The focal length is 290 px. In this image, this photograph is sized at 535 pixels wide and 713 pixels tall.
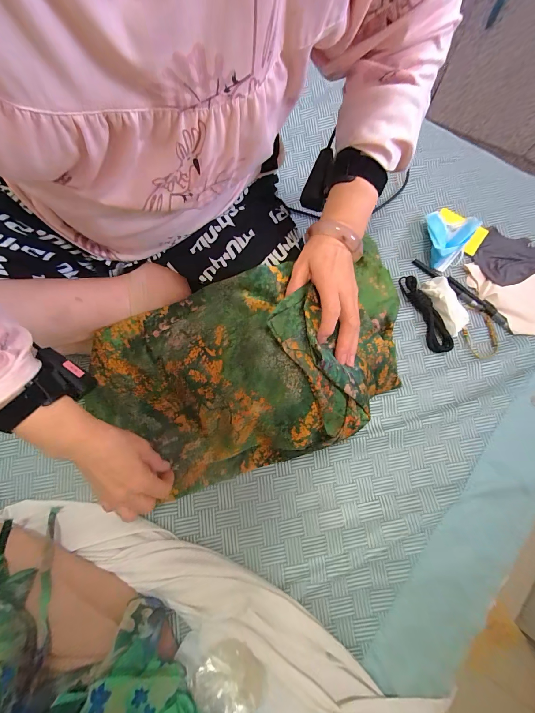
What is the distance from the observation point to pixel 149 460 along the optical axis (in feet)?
1.181

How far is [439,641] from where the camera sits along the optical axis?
0.377m

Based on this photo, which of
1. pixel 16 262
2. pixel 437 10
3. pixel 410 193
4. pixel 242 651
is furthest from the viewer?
pixel 410 193

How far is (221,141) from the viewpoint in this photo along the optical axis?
0.265m

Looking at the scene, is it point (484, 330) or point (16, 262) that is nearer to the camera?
point (16, 262)

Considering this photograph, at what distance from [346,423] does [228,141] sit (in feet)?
1.033

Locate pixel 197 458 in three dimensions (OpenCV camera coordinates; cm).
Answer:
(-10.2, 15.0, 41.8)

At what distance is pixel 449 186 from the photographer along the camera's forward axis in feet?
1.770

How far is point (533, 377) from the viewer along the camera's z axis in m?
0.464

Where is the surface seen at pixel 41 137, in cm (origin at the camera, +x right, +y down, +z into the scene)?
(-16.8, -16.2, 21.4)

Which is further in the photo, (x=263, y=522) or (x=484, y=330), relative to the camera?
(x=484, y=330)

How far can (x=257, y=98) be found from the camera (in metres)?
0.244

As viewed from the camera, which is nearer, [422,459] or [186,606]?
[186,606]

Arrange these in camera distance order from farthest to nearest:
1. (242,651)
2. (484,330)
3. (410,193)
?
(410,193), (484,330), (242,651)

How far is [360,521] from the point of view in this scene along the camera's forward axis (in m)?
0.411

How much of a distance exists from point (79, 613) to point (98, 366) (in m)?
0.305

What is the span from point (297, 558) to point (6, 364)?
0.423 m

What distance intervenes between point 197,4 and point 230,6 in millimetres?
22

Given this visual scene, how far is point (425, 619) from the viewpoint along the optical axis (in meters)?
0.391

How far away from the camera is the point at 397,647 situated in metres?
0.384

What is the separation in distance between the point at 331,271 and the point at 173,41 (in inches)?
8.72

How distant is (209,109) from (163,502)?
1.505 feet

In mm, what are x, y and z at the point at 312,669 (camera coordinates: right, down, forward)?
(57, 394, 355)
